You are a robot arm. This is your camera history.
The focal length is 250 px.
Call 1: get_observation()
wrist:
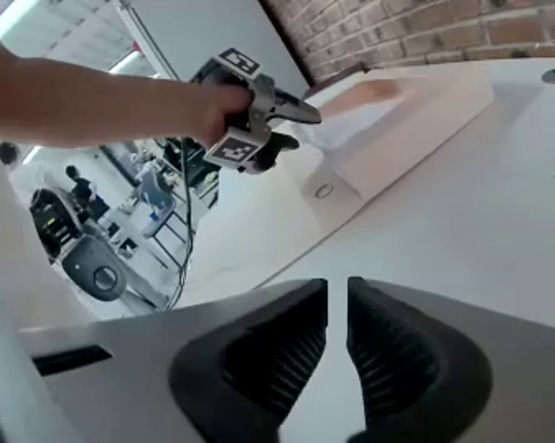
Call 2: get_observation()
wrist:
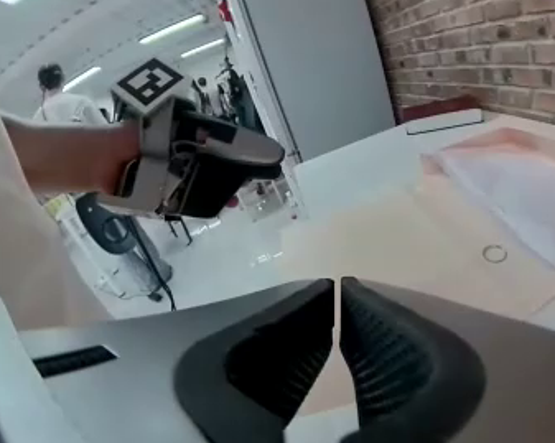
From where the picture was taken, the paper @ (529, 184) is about 28.3 cm away.
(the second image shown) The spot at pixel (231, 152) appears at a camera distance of 25.8 cm.
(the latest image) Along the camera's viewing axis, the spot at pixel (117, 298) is 218.6 cm out.
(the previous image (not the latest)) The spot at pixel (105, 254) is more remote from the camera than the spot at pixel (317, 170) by 141.6 cm.
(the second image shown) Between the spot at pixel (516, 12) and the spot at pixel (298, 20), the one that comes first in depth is the spot at pixel (516, 12).
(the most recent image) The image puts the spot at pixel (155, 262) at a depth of 200.6 cm.
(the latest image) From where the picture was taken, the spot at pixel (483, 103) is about 55.4 cm away.
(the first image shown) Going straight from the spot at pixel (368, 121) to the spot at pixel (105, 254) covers 210.6 cm.
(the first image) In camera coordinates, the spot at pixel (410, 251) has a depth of 21.2 cm.
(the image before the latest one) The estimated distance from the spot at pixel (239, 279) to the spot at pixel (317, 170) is 22.2 cm.
